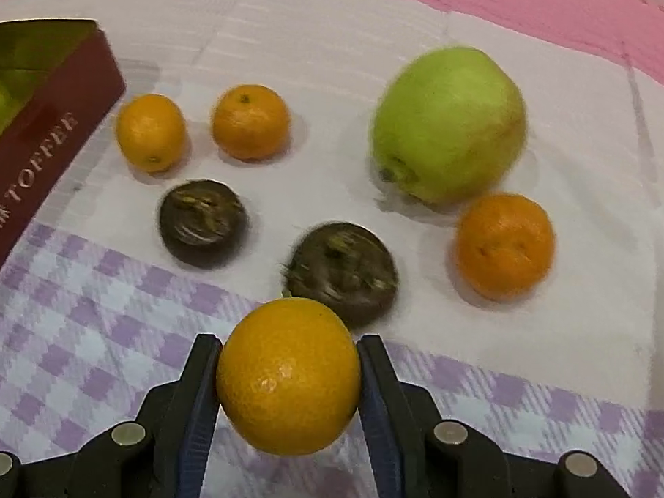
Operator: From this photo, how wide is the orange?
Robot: 3.5 centimeters wide.
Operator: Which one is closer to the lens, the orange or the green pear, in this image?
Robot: The closer one is the orange.
